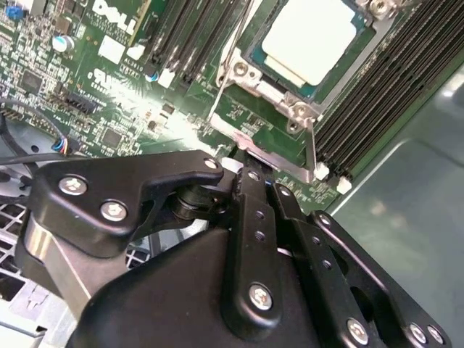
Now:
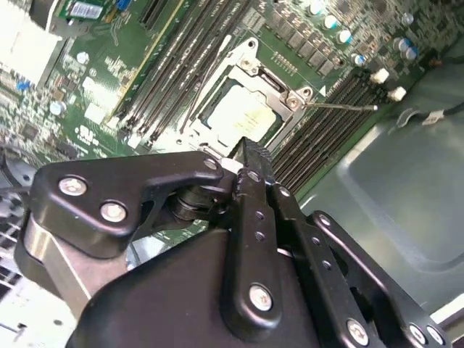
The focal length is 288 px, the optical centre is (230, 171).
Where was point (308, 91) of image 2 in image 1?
out of view
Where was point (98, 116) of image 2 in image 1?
[116, 52]
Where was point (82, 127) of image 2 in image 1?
[96, 71]
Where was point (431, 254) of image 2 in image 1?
out of view
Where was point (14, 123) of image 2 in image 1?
[11, 72]
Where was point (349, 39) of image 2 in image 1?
out of view
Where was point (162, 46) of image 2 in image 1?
out of view
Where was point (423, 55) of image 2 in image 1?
out of view
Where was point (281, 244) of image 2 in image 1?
on the gripper
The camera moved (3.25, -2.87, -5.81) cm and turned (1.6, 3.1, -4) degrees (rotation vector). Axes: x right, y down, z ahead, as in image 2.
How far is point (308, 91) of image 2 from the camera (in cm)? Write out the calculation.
Match in image 1: out of view, so can't triangulate
Depth by eye ~ 22.8 cm
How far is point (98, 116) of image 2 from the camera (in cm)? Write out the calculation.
Match in image 1: (116, 52)
Lens distortion: small
Corrected for the turn = (116, 52) rotated by (-1.6, -3.1, 4) degrees = (108, 51)
Disparity in y = 51 - 116 = -65 px
Pixels from centre = 51 - 171 = -120 px
Depth = (focal length * move down - pixels from centre * move ahead) / disparity = (288 * (-2.87) - (-120) * (-5.81)) / (-65) = (-826.56 - 697.2) / (-65) = -1523.76 / (-65) = 23.4 cm
